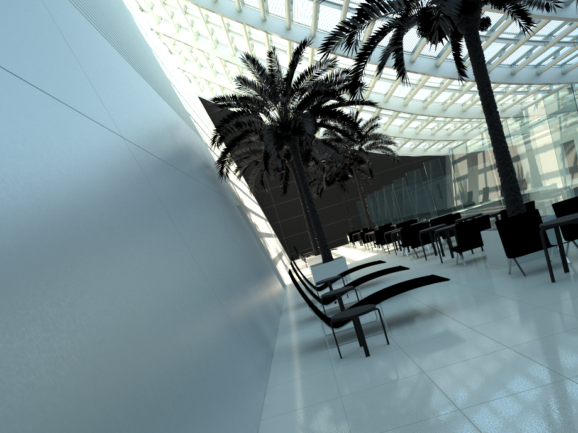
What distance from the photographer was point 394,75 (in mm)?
25010

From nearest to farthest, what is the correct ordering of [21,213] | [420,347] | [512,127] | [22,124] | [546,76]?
[21,213] → [22,124] → [420,347] → [512,127] → [546,76]

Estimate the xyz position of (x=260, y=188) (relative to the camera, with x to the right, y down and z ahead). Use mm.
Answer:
(-2088, -1966, 40587)

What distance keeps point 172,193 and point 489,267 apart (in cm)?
597

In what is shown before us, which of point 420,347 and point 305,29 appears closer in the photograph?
point 420,347

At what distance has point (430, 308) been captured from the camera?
793cm

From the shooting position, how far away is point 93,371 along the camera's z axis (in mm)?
2534

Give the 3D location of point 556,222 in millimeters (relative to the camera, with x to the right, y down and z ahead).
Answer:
(3451, 77, 7148)

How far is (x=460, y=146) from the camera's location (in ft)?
50.0

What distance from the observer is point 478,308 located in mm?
6969

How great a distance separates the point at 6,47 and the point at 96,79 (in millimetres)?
2742

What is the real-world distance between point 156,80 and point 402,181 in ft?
39.9

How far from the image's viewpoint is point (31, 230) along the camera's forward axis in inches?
111

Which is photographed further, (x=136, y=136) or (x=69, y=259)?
(x=136, y=136)

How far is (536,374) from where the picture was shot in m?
4.12

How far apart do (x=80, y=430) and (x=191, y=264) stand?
399 centimetres

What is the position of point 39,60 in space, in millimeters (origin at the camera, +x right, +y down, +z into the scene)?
(-2100, -1285, 4932)

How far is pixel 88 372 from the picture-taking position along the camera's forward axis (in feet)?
8.14

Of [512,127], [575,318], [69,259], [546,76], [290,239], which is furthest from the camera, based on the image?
[290,239]

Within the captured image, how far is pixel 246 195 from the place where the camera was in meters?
28.9

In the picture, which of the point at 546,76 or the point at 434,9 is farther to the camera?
the point at 546,76

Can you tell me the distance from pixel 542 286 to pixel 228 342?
4.30 metres

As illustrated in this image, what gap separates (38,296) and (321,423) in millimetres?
2766
